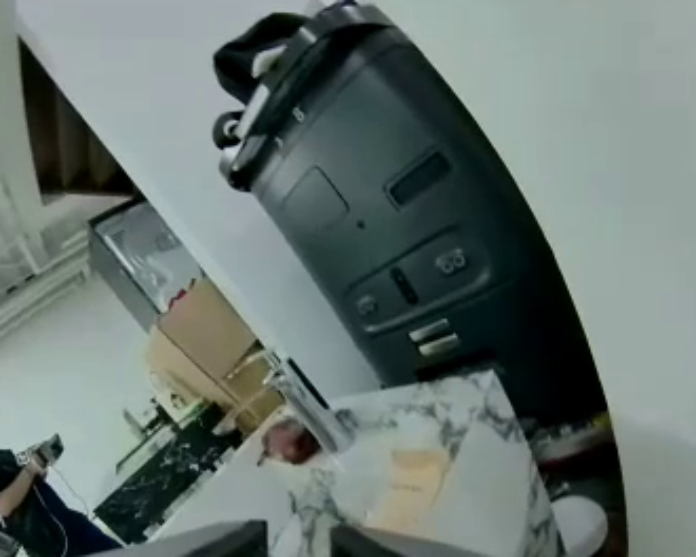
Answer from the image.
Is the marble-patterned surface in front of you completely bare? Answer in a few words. No, it has things on it.
hey which is further back, the counter near (475, 450) or pixel (298, 473)
Answer in a sentence. Between the counter near (475, 450) and pixel (298, 473), the one lying at greater depth is pixel (298, 473).
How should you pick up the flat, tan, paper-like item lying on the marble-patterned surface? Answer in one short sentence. Pinch it gently by an edge so that it doesn't crease or tear.
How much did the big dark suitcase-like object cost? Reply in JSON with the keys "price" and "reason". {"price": null, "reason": "The photo doesn't show what it cost, so I can't tell."}
